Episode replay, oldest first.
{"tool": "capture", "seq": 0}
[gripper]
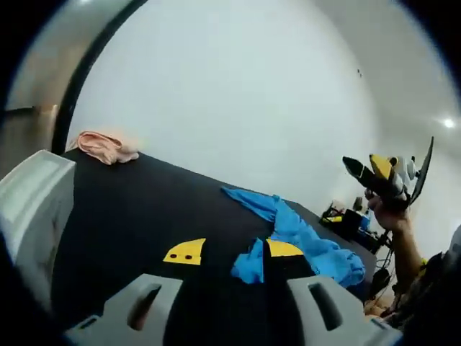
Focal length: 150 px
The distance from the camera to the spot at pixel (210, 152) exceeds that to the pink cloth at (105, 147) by 37 centimeters.
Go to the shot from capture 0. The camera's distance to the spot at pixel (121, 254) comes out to 12 centimeters.
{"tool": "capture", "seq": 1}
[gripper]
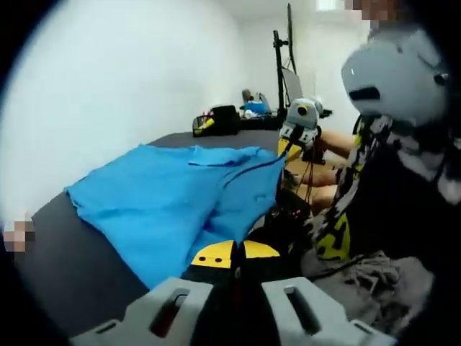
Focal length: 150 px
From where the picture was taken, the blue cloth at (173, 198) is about 24 centimeters away.
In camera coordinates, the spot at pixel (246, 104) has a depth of 155 centimeters.
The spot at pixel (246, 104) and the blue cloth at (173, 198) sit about 155 centimeters from each other.
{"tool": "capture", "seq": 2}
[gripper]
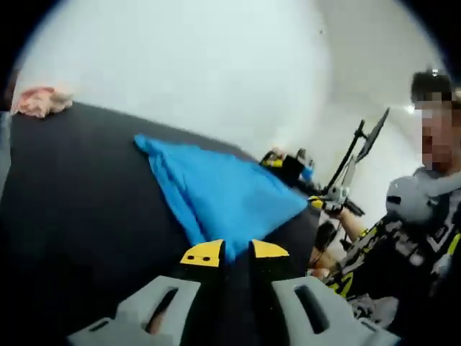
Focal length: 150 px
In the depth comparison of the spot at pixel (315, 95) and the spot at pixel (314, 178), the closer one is the spot at pixel (315, 95).
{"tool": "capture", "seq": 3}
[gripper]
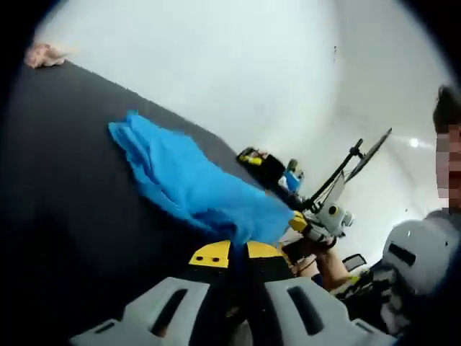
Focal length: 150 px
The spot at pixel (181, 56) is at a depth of 48 centimeters.
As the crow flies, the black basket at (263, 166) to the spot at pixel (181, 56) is 65 centimeters.
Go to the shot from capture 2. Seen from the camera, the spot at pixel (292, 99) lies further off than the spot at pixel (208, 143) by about 56 centimeters.
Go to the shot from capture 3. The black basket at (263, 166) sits 75 centimeters from the camera.
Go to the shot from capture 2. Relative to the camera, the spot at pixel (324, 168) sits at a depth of 222 centimeters.
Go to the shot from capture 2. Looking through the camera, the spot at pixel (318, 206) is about 52 centimeters away.
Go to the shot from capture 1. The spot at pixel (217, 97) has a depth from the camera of 141 centimeters.
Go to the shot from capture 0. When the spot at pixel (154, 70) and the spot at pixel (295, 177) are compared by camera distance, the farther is the spot at pixel (295, 177).
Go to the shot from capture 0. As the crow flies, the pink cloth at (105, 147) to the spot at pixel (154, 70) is 36 centimeters.
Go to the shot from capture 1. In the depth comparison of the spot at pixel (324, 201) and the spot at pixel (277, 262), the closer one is the spot at pixel (277, 262).
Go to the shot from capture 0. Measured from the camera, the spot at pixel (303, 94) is 72 centimeters away.
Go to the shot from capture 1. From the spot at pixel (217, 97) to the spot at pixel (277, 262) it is 158 centimeters.
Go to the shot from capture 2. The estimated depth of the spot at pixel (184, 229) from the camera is 16 centimeters.
